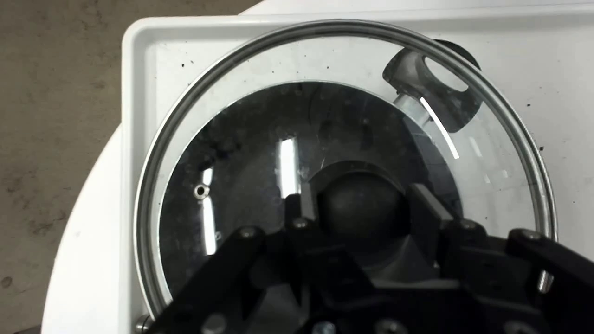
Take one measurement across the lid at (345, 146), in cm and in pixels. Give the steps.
Physical size: about 24.8 cm
Edges: (139, 186), (515, 114)
Apparent size = sqrt((515 - 139)^2 + (186 - 114)^2) = 383 px
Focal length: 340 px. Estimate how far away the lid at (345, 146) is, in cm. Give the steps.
Depth = focal length * physical size / apparent size = 340 * 24.8 / 383 = 22.0 cm
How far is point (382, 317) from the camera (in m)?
0.07
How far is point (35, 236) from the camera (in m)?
1.07
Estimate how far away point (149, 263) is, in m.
0.21
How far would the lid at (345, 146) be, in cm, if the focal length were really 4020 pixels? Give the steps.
Depth = focal length * physical size / apparent size = 4020 * 24.8 / 383 = 260.3 cm
